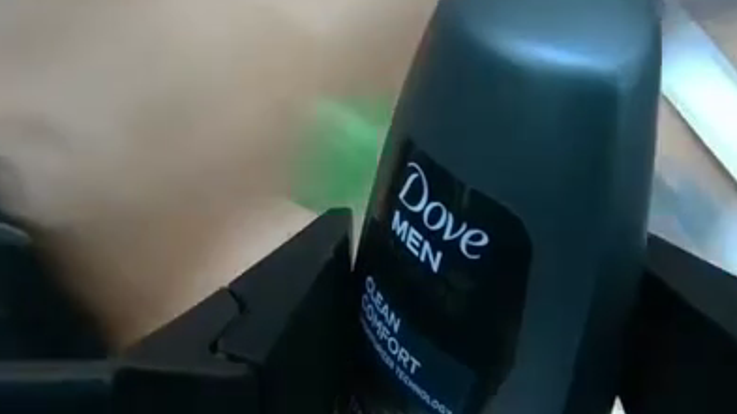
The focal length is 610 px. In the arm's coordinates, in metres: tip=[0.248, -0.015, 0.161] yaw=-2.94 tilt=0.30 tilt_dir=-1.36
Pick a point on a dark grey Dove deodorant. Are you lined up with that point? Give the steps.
Dark grey Dove deodorant: pixel (512, 201)
Spot straight below the gripper: (467, 243)
Offset right in the picture ~ 0.002 m
Offset up in the picture ~ 0.014 m
Picture right, in the arm's axes = (cos(yaw), sin(yaw)) = (cos(-2.94), sin(-2.94)) = (-0.980, -0.200)
Picture up, in the arm's axes = (-sin(yaw), cos(yaw)) = (0.200, -0.980)
Move = offset right * picture right + offset up * picture up = 0.002 * (-0.980, -0.200) + 0.014 * (0.200, -0.980) = (0.001, -0.014) m
Goal = tip + move = (0.248, -0.015) + (0.001, -0.014) = (0.249, -0.029) m
Distance to move = sqrt(0.001**2 + (-0.014)**2) = 0.014 m
Lined up (within 0.02 m)? 0.014 < 0.02, so yes
